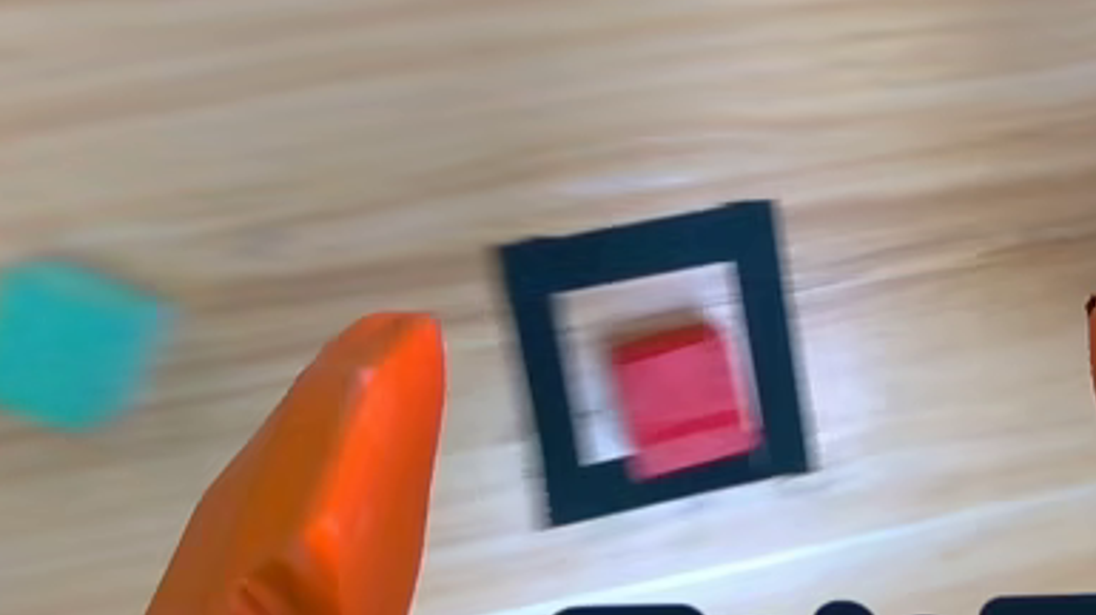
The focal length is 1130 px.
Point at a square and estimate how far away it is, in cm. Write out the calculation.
Position in the image: (542, 271)
Edges: (634, 225), (688, 493)
Apparent size = √((688 - 634)² + (493 - 225)²) = 273 px
True size ≈ 9.9 cm
Distance = focal length × true size / apparent size = 1130 × 9.9 / 273 = 41.0 cm
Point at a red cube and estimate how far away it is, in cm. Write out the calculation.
Position in the image: (676, 374)
Edges: (661, 330), (696, 465)
Apparent size = √((696 - 661)² + (465 - 330)²) = 139 px
True size ≈ 4.9 cm
Distance = focal length × true size / apparent size = 1130 × 4.9 / 139 = 39.8 cm
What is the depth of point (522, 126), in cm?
38.8
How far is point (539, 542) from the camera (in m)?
0.401
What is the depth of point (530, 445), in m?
0.398
